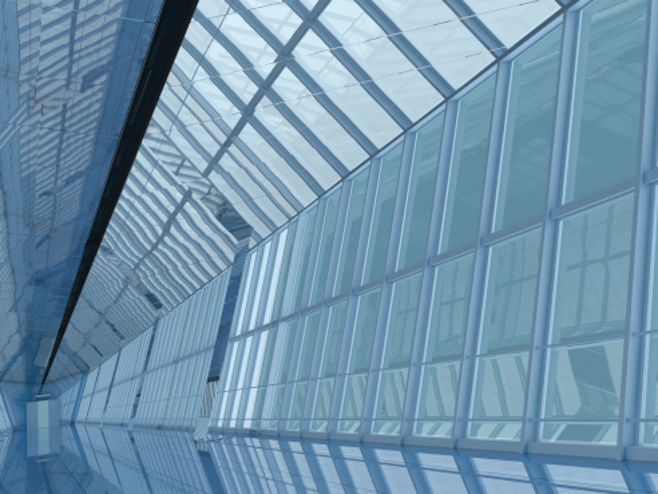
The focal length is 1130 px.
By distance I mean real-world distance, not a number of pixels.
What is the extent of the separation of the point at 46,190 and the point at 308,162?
14.5 feet

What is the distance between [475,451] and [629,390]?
10.2 ft

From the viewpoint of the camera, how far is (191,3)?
8521mm

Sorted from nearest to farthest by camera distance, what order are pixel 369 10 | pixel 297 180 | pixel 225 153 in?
pixel 369 10
pixel 225 153
pixel 297 180

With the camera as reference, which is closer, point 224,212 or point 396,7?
point 396,7

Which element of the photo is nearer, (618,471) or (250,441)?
(618,471)

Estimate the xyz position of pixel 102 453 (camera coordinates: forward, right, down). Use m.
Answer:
(25.72, -4.75, 4.14)

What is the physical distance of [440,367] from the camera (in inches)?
1227

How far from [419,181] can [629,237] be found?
7362 mm

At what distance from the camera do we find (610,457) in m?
9.85

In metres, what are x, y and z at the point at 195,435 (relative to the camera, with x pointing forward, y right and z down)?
(26.85, -2.92, 3.99)

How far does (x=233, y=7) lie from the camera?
8.47 m

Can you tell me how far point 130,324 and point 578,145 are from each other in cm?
2231

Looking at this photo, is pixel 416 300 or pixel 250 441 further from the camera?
pixel 416 300

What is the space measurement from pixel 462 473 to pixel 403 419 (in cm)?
514

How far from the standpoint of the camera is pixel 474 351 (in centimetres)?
1365

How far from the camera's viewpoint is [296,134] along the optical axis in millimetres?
15193

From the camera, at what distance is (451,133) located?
1611 centimetres

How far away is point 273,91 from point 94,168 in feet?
9.77

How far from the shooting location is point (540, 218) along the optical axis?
1216 cm

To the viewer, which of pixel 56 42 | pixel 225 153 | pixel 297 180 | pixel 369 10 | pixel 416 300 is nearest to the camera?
pixel 56 42

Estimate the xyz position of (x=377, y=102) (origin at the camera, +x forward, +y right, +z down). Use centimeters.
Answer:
(1464, 63, -186)

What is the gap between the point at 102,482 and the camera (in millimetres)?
15396
